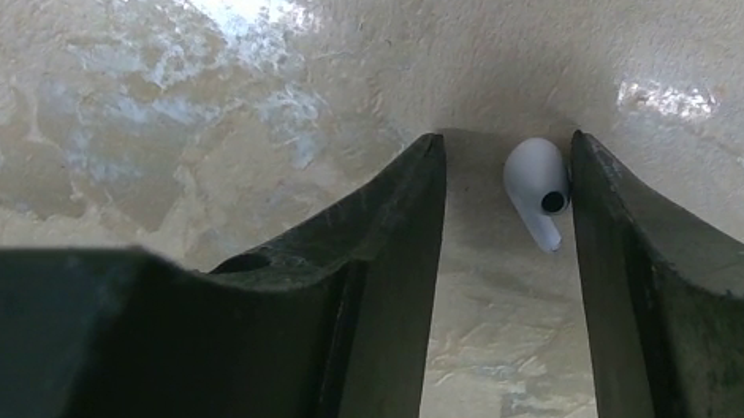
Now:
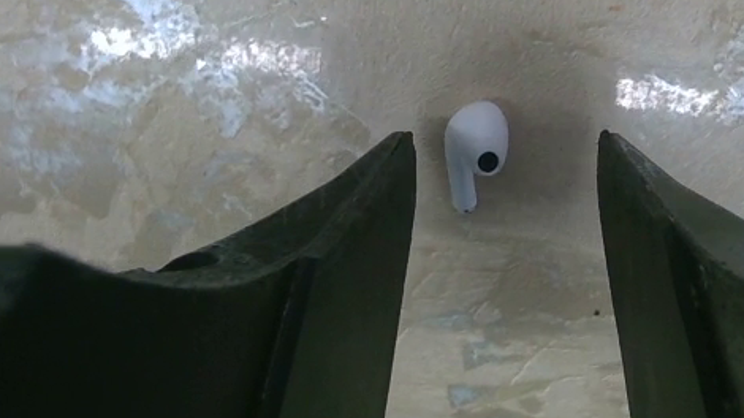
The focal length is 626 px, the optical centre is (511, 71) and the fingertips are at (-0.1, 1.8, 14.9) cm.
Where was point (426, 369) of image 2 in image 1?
[462, 413]
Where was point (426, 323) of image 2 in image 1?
[470, 370]
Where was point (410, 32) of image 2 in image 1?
[505, 87]
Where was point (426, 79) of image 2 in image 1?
[514, 136]
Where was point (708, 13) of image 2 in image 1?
out of view
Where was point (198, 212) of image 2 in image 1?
[255, 238]
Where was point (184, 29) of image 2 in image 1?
[268, 54]
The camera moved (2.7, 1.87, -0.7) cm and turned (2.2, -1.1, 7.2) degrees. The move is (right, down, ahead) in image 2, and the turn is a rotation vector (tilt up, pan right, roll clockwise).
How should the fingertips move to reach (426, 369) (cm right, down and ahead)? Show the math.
Same point in image 1: (462, 413)
Lens distortion: small
Corrected for the turn = (462, 413) rotated by (-2.2, 1.1, -7.2) degrees = (519, 447)
Parallax in x = 519 - 426 = 93 px
Pixels from centre = 519 - 511 = 8 px
Depth = (focal length · move right - pixels from centre · move ahead) / parallax = (626 · 2.7 - 8 · (-0.7)) / 93 = (1690.2 - (-5.6)) / 93 = 1695.8 / 93 = 18.2 cm
Right of the camera = (x - centre x) · depth / focal length = (426 - 511) · 18.2 / 626 = -2.5 cm
Down from the camera = (y - centre y) · depth / focal length = (369 - 71) · 18.2 / 626 = 8.7 cm
From the fingertips = (right, down, depth) - fingertips = (-2.5, 8.7, 18.2) - (-0.1, 1.8, 14.9) = (-2.4, 6.9, 3.3) cm
If I closed now, would that point be between the fingertips? no
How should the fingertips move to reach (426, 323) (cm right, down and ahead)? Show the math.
Same point in image 1: (470, 370)
Lens distortion: small
Corrected for the turn = (470, 370) rotated by (-2.2, 1.1, -7.2) degrees = (521, 402)
Parallax in x = 521 - 426 = 95 px
Pixels from centre = 521 - 511 = 10 px
Depth = (focal length · move right - pixels from centre · move ahead) / parallax = (626 · 2.7 - 10 · (-0.7)) / 95 = (1690.2 - (-7)) / 95 = 1697.2 / 95 = 17.9 cm
Right of the camera = (x - centre x) · depth / focal length = (426 - 511) · 17.9 / 626 = -2.4 cm
Down from the camera = (y - centre y) · depth / focal length = (323 - 71) · 17.9 / 626 = 7.2 cm
From the fingertips = (right, down, depth) - fingertips = (-2.4, 7.2, 17.9) - (-0.1, 1.8, 14.9) = (-2.3, 5.4, 3.0) cm
If I closed now, would that point be between the fingertips? no
